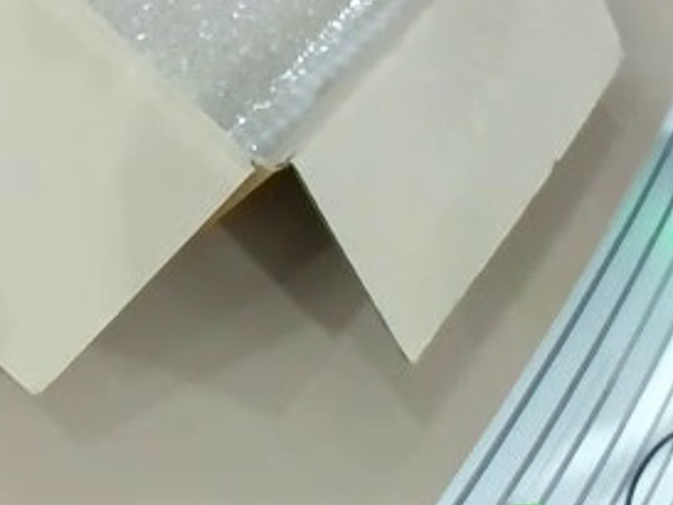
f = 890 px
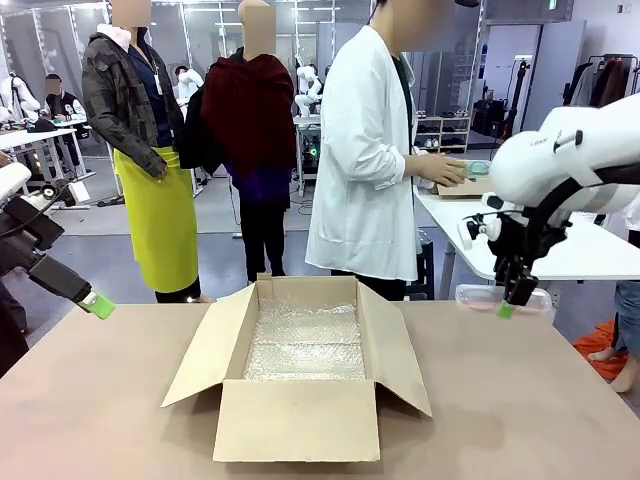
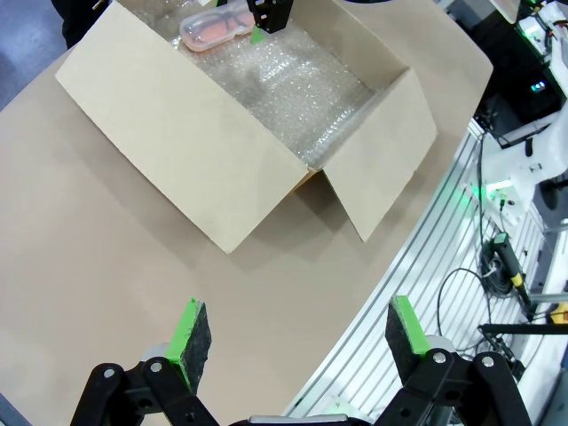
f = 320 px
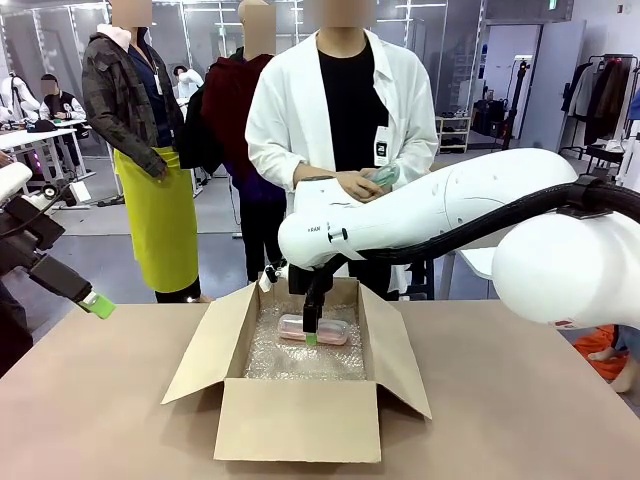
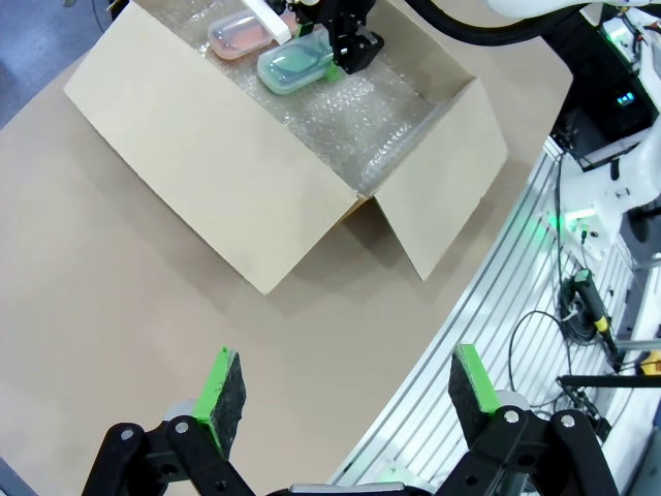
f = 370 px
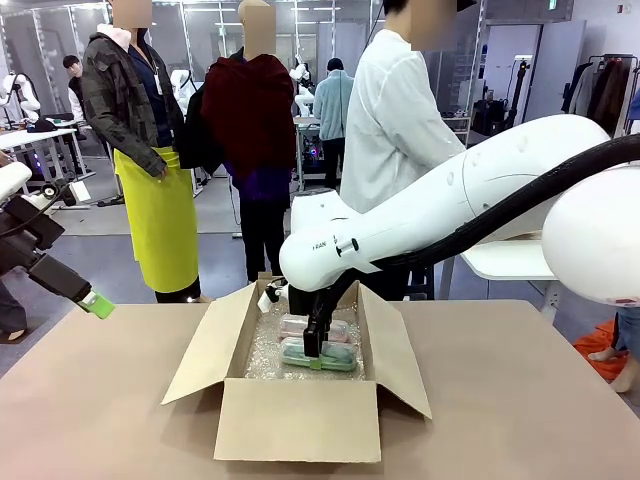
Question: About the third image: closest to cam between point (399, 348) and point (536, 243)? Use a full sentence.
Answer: Looking at point (399, 348) and point (536, 243), the camera sits closer to point (399, 348).

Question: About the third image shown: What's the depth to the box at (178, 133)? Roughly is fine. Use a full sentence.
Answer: Relative to the camera, the box at (178, 133) sits at a depth of 34 centimetres.

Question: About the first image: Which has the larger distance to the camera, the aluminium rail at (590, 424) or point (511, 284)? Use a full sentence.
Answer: Between the aluminium rail at (590, 424) and point (511, 284), the object deeper in the scene is the aluminium rail at (590, 424).

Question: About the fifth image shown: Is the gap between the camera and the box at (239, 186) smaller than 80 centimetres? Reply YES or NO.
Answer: YES

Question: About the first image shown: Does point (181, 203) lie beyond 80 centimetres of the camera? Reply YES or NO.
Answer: NO

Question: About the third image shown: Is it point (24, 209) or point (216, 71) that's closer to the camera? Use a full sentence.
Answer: Between point (24, 209) and point (216, 71), the lens is nearest to point (24, 209).

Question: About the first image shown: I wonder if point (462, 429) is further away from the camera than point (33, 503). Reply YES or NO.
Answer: YES

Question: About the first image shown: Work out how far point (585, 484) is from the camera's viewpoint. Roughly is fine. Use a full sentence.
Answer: Point (585, 484) is at a depth of 69 centimetres.

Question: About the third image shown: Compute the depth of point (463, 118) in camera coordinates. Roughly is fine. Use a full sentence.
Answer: As far as I can tell, point (463, 118) is 59 centimetres from the camera.

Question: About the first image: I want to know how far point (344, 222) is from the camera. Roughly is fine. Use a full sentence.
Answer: Looking through the camera, point (344, 222) is about 36 centimetres away.

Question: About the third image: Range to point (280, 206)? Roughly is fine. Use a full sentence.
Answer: Looking through the camera, point (280, 206) is about 43 centimetres away.

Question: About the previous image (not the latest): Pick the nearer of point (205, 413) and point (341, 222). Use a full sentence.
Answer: Between point (205, 413) and point (341, 222), the one more in the foreground is point (205, 413).

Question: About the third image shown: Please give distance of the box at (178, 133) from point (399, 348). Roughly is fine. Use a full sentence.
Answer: A straight line from the box at (178, 133) to point (399, 348) would be 31 centimetres long.

